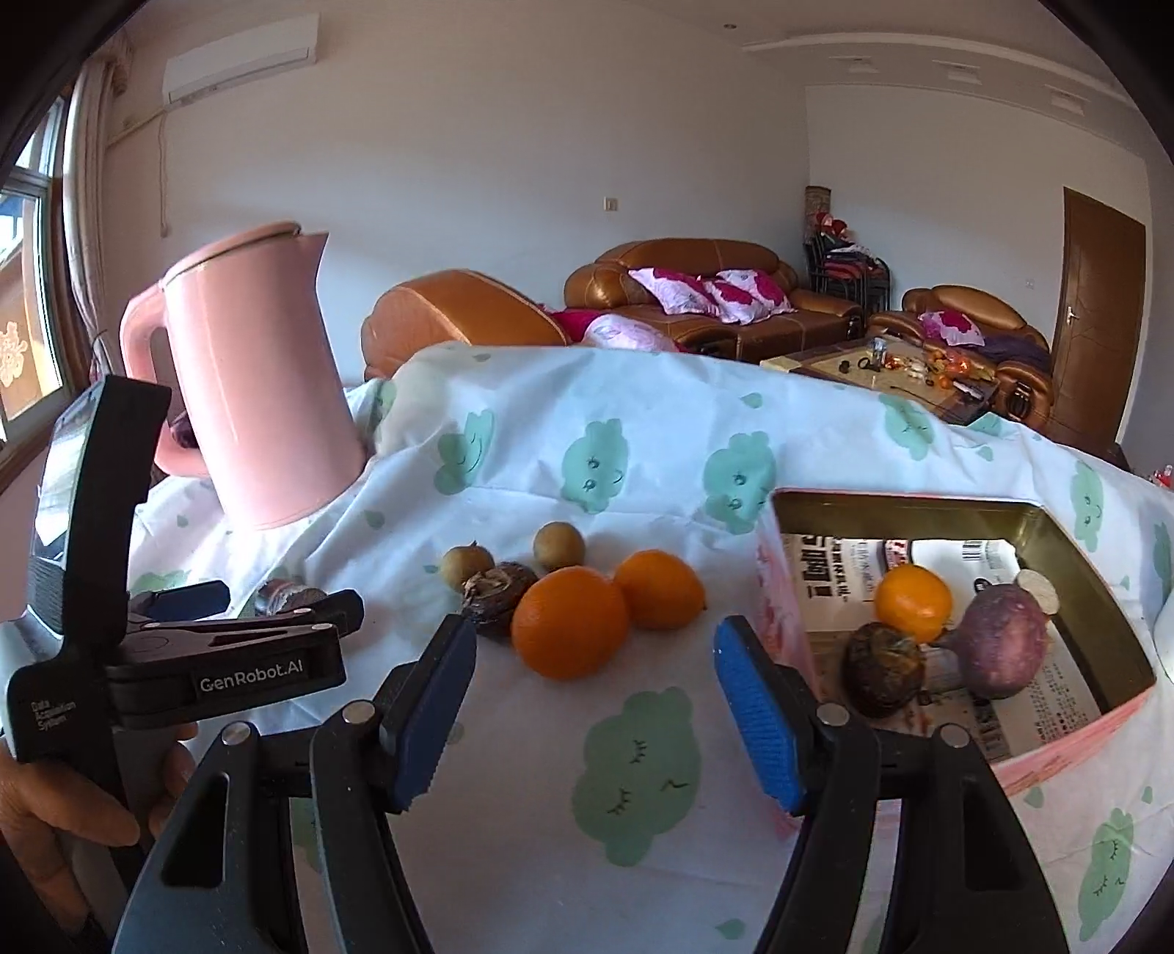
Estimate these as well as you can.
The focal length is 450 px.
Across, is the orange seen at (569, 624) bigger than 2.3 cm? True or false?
true
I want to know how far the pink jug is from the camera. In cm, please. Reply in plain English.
The z-distance from the camera to the pink jug is 25.3 cm.
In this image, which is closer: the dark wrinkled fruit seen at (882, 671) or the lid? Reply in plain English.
When the dark wrinkled fruit seen at (882, 671) and the lid are compared by distance to the camera, the closer is the dark wrinkled fruit.
